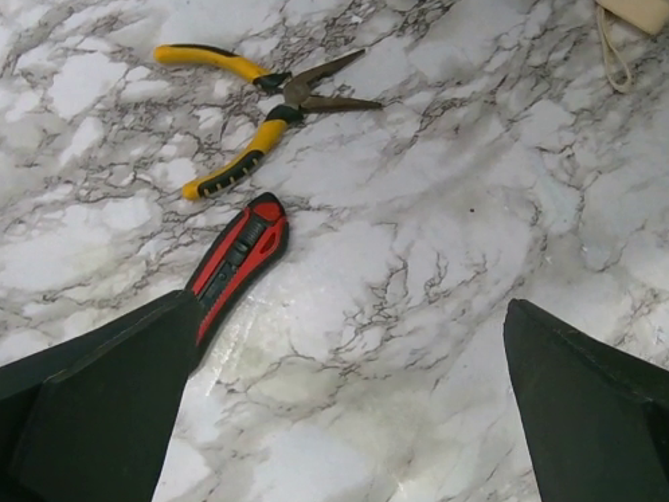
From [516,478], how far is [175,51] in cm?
37.0

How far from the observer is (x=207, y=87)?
38.4 centimetres

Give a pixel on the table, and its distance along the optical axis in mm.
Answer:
(500, 227), 364 mm

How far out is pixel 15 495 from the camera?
0.077 m

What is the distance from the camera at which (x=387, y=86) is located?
0.382 m

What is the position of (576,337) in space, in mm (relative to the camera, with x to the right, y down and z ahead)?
(51, 18, 107)

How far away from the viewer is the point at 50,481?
8.5 centimetres

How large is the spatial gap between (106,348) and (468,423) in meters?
0.290

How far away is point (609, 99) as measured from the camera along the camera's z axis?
1.241ft

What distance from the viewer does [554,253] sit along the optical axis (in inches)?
14.18

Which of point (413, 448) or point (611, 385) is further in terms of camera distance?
point (413, 448)

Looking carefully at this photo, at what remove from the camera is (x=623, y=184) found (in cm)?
36.7

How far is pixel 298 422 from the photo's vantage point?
1.132 feet

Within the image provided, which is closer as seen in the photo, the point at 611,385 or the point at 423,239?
the point at 611,385

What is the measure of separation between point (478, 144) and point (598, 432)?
315mm

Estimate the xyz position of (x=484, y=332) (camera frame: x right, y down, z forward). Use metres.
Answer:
(0.102, 0.055, 0.352)

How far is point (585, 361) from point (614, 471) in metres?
0.020
